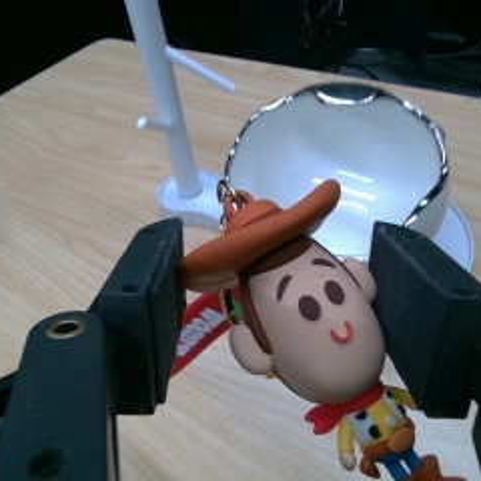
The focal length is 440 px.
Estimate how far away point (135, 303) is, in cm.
7.2
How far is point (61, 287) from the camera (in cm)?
34.4
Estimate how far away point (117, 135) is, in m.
0.492
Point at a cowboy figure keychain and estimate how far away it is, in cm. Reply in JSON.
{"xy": [305, 293], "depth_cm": 8.9}
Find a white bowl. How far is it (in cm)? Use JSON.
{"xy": [341, 133], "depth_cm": 31.2}
